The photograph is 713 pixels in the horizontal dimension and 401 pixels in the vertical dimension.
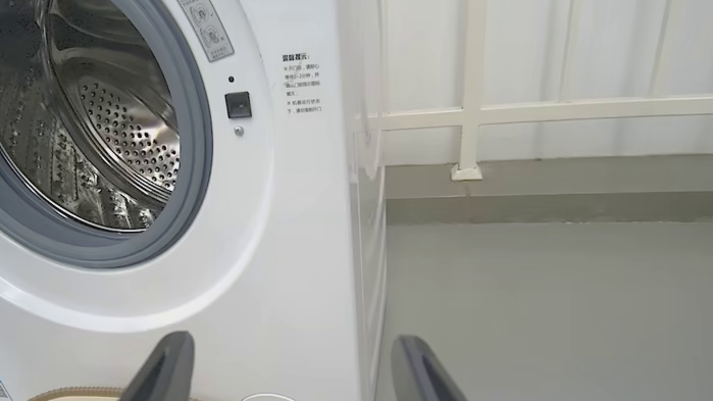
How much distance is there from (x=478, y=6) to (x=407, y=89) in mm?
228

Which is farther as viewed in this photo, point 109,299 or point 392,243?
point 392,243

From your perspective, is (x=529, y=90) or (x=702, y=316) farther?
(x=529, y=90)

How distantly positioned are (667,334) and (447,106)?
681mm

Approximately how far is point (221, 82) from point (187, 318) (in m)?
0.256

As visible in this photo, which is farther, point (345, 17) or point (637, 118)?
point (637, 118)

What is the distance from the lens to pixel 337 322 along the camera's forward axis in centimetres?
50.9

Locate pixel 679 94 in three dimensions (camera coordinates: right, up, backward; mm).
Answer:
(699, 227, -1256)

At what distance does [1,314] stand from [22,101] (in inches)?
11.66

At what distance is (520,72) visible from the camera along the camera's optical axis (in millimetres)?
1274

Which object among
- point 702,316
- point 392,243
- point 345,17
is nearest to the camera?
point 345,17

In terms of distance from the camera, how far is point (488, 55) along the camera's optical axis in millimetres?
1264

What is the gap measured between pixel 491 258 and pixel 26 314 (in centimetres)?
86.5

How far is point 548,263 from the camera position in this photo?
107.0cm

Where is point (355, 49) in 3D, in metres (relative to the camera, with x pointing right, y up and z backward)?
(-0.003, 0.132, -0.471)

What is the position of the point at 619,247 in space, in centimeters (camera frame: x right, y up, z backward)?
(52.3, -9.8, -111.1)

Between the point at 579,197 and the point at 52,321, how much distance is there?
43.01 inches

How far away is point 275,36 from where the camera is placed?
405 mm

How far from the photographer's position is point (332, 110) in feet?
1.394

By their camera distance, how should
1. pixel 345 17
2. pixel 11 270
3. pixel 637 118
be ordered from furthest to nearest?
pixel 637 118 → pixel 11 270 → pixel 345 17

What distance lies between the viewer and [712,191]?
118.4 cm

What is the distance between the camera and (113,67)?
76.4 cm

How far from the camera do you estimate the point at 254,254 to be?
1.600 feet
